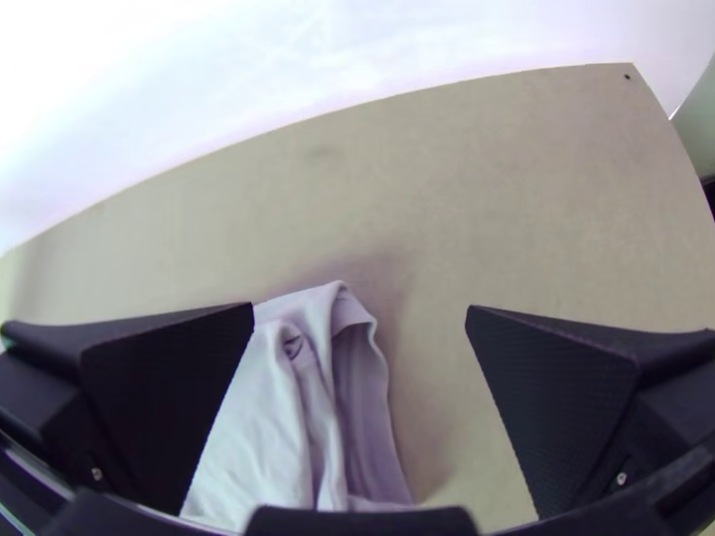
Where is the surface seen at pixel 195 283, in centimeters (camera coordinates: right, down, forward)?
(-13.4, 1.6, 26.0)

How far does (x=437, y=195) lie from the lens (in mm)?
225

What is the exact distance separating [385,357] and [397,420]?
0.138ft

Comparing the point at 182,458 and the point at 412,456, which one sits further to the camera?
the point at 412,456

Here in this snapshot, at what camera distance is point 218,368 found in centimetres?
8.6

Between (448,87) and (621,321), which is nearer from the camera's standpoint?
(621,321)

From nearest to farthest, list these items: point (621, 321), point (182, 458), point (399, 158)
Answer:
point (182, 458) < point (621, 321) < point (399, 158)

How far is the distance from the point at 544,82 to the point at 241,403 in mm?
334

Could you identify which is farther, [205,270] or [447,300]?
[205,270]

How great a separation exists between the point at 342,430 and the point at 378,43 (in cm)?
28.9

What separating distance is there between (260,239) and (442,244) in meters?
0.134

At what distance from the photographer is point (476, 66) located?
0.820ft

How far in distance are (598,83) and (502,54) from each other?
0.092 m

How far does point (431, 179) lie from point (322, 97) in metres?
0.133

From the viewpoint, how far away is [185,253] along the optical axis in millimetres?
270

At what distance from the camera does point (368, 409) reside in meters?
0.203

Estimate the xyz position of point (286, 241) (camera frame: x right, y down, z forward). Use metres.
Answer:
(-0.052, -0.019, 0.247)

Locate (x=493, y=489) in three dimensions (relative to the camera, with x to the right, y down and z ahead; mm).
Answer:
(84, 146, 172)

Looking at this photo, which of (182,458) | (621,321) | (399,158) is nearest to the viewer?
(182,458)

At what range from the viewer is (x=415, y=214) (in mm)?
226

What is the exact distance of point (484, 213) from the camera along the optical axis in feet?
0.702

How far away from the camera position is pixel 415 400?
0.656ft

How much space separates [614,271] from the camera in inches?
7.14
